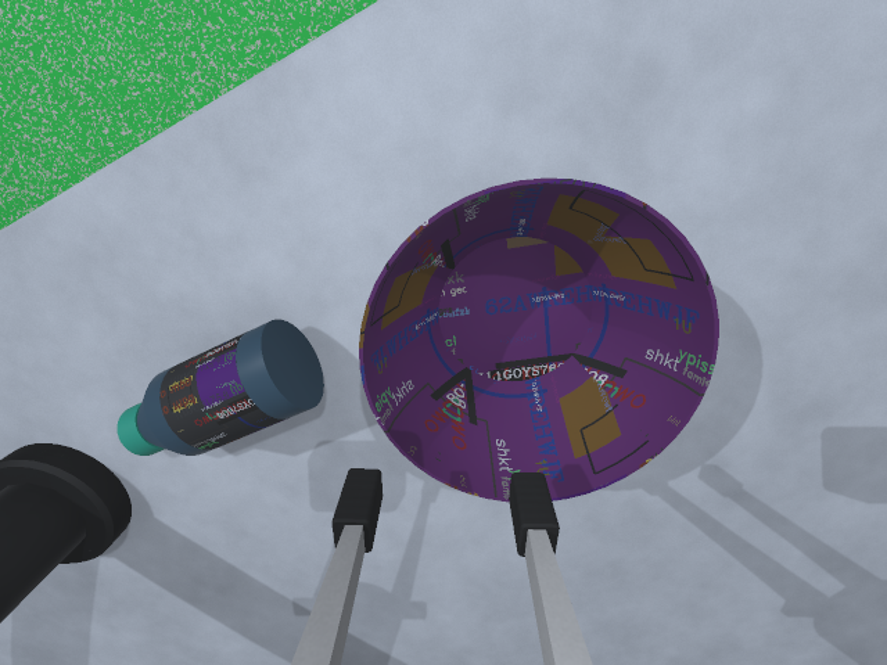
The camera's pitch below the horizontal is 68 degrees.
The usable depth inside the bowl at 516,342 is 6.3 cm.
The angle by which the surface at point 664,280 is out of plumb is 22 degrees.
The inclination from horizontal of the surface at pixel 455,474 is 79 degrees.
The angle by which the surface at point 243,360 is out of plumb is 49 degrees.
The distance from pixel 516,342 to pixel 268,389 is 13.0 cm.
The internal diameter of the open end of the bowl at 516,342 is 13.8 cm.
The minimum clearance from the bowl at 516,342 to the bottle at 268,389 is 5.0 cm.
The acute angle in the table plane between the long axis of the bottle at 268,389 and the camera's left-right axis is 25 degrees.
